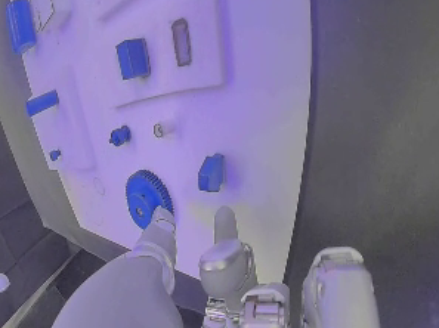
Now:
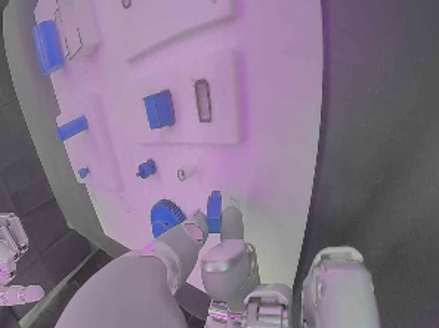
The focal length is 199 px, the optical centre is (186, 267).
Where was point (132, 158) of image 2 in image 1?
[104, 126]
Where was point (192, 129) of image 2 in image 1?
[170, 76]
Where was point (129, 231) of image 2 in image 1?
[104, 217]
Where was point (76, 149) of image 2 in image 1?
[46, 128]
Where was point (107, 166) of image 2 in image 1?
[78, 142]
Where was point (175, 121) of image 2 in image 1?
[150, 71]
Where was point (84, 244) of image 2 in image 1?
[62, 244]
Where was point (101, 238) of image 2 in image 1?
[76, 232]
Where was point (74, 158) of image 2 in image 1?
[44, 139]
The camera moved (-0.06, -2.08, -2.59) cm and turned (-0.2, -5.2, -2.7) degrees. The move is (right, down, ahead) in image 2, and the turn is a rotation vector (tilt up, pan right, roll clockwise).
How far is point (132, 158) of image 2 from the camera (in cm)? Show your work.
Match in image 1: (104, 126)
Lens distortion: too large to triangulate
Depth ≈ 21.8 cm
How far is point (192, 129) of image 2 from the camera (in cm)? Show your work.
Match in image 1: (170, 76)
Lens distortion: too large to triangulate
Depth ≈ 13.9 cm
